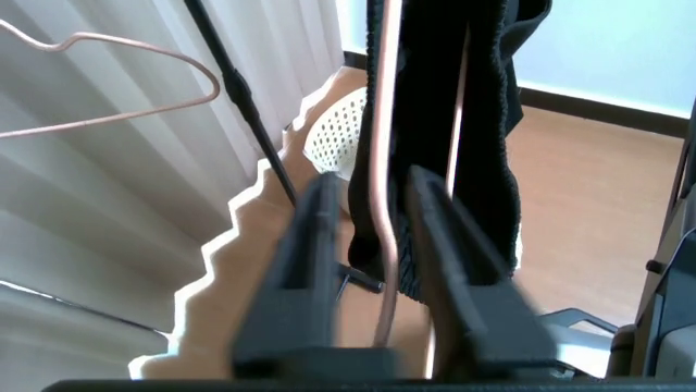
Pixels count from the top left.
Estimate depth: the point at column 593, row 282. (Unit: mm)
1093 millimetres.

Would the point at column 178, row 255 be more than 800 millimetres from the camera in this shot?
Yes.

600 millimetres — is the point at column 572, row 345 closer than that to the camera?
No.

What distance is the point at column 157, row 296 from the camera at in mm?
1118 millimetres.

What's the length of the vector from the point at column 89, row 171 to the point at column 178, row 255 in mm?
427 millimetres.

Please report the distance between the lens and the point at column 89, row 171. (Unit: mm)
805 millimetres.

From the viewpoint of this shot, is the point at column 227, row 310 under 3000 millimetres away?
Yes.

